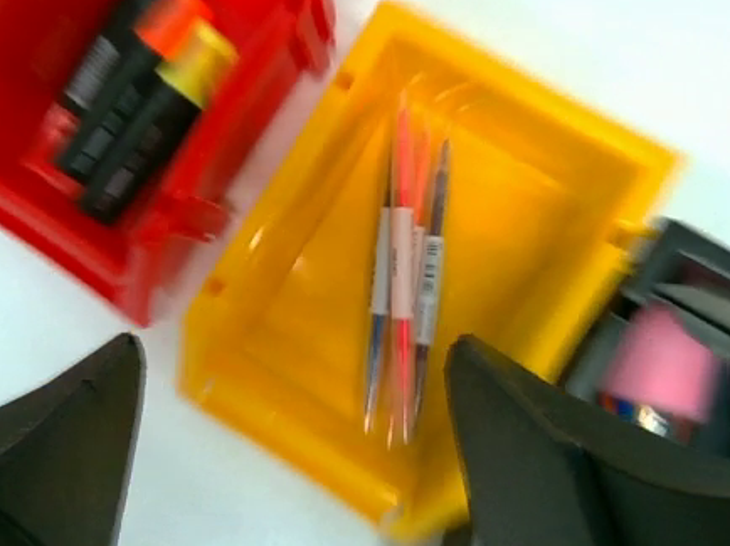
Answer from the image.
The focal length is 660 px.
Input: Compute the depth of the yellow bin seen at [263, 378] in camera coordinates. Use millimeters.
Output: Around 297 millimeters.
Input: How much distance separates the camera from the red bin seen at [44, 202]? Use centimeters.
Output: Roughly 28.5 centimeters.
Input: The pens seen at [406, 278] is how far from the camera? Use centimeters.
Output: Somewhere near 30.0 centimeters.
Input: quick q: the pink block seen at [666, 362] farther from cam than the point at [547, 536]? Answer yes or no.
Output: Yes
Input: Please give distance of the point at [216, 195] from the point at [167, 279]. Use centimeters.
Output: Close to 5.0 centimeters.
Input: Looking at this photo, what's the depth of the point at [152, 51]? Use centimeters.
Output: Looks like 29.6 centimeters.
